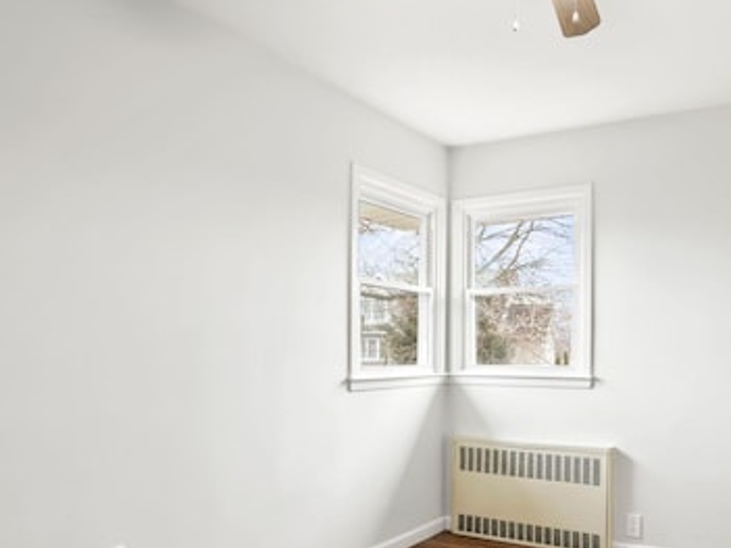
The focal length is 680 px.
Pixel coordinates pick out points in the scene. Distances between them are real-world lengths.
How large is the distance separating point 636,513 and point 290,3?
301cm

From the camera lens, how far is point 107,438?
2518 millimetres

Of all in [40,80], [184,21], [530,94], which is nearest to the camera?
[40,80]

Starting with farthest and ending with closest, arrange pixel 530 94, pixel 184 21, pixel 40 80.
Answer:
pixel 530 94 → pixel 184 21 → pixel 40 80

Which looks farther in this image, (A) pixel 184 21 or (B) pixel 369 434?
(B) pixel 369 434

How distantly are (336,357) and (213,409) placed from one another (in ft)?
2.61

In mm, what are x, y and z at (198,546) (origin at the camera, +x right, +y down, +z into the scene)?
(-646, 1084, 2779)

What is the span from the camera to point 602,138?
384cm

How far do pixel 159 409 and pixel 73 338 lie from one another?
0.42 meters

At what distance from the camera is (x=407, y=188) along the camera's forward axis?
13.3 feet

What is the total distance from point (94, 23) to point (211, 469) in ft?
5.51

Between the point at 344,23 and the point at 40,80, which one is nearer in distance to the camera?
the point at 40,80

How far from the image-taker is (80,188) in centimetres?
251

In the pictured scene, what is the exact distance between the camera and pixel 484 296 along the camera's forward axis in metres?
4.34

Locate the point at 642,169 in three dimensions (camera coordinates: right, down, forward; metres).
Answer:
(1.55, -0.59, 3.67)

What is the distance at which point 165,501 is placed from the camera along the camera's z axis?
8.79 feet

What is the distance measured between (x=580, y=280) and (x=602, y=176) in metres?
0.61

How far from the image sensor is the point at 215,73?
2986 mm

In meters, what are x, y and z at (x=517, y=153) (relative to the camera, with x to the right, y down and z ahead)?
(0.94, -0.74, 4.17)

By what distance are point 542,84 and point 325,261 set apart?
139 centimetres

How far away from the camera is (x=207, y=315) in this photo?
288 cm

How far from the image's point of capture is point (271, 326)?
10.4 ft

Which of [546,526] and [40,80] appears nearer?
[40,80]
